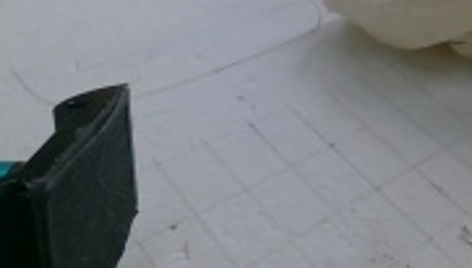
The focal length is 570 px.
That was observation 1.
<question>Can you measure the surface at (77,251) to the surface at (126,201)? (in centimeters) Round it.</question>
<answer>2</answer>
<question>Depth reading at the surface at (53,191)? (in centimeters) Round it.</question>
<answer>7</answer>
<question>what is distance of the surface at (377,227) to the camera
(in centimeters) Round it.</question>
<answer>18</answer>
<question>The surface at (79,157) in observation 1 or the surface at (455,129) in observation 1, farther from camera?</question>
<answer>surface at (455,129) in observation 1</answer>
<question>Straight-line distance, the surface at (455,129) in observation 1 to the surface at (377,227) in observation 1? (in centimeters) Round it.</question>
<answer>7</answer>
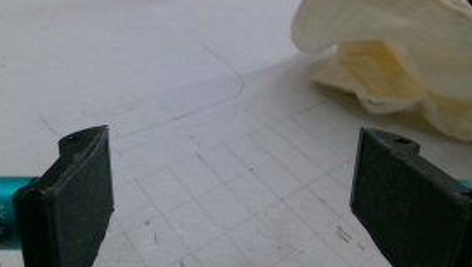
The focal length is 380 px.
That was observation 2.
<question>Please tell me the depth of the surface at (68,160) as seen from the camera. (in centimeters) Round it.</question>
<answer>8</answer>
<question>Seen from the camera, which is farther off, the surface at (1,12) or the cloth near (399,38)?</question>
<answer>surface at (1,12)</answer>
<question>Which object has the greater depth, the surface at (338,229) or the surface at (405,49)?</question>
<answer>surface at (405,49)</answer>
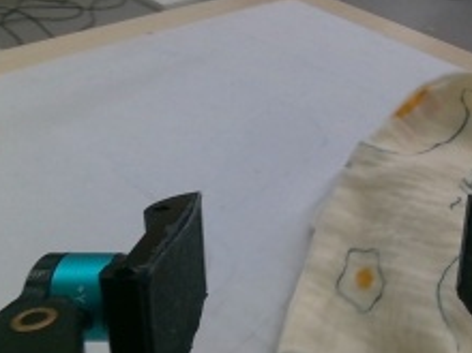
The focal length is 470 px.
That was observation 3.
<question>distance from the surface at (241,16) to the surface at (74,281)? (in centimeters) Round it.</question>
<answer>43</answer>
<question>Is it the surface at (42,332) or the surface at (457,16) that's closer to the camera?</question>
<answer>surface at (42,332)</answer>
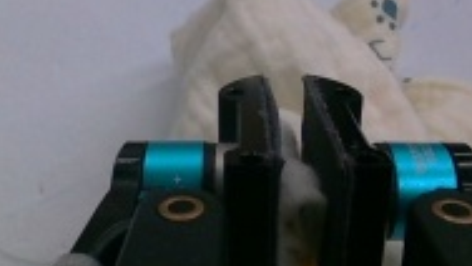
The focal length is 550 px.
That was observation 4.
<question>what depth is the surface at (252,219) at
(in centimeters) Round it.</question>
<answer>8</answer>
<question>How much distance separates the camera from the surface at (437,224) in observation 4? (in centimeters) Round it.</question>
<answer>7</answer>
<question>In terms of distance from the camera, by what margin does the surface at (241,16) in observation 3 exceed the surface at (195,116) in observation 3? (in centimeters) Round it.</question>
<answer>15</answer>
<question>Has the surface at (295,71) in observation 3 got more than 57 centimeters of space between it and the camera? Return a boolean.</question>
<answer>False</answer>
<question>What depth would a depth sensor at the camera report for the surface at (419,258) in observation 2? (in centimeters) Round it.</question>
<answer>8</answer>
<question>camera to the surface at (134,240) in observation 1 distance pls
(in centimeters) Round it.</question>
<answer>17</answer>
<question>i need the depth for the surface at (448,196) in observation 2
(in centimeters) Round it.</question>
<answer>7</answer>
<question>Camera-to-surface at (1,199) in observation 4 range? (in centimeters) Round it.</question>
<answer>17</answer>
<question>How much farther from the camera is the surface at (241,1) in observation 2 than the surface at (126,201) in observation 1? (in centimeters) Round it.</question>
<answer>31</answer>
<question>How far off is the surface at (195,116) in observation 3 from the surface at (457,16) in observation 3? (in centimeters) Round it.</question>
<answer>272</answer>
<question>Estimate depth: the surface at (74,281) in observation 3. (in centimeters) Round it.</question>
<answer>8</answer>
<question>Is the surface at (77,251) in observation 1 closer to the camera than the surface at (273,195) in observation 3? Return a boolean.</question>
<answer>True</answer>
